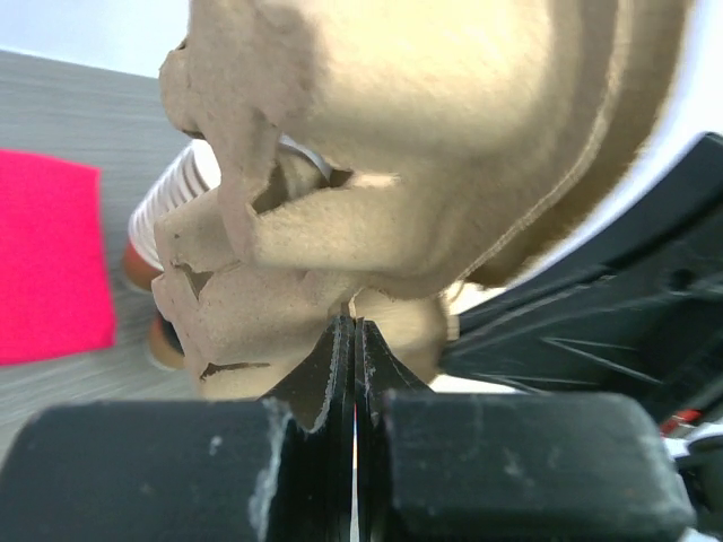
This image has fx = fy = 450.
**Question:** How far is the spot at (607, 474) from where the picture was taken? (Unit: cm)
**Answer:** Approximately 3.1 cm.

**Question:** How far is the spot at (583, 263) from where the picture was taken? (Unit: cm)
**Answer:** Approximately 15.8 cm.

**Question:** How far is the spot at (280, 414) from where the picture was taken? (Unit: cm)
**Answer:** Approximately 3.5 cm.

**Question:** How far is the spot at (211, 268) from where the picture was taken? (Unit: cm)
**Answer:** Approximately 16.6 cm.

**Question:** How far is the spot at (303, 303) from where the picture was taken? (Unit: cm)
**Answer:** Approximately 15.3 cm.

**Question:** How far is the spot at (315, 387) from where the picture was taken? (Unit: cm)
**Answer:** Approximately 8.6 cm.

